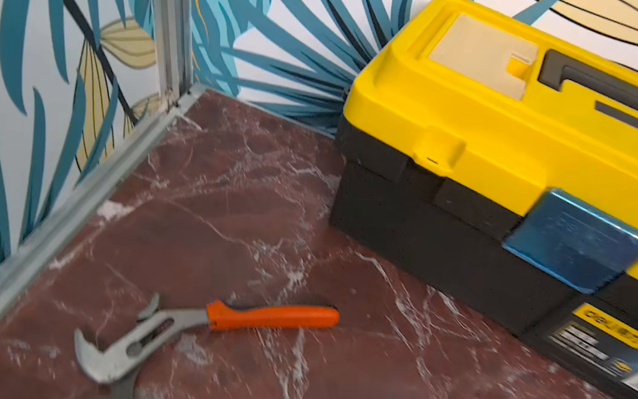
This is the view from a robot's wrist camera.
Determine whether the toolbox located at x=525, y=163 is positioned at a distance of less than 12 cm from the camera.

nope

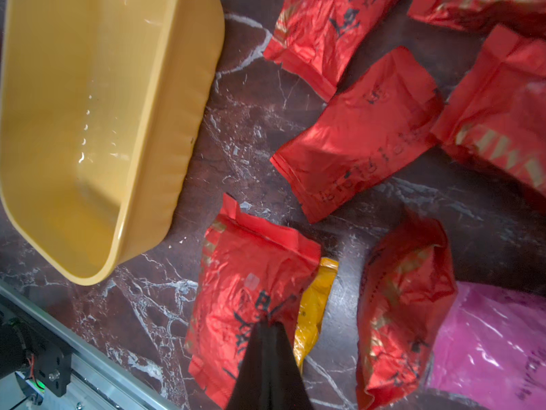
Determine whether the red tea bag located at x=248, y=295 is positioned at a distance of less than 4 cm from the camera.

nope

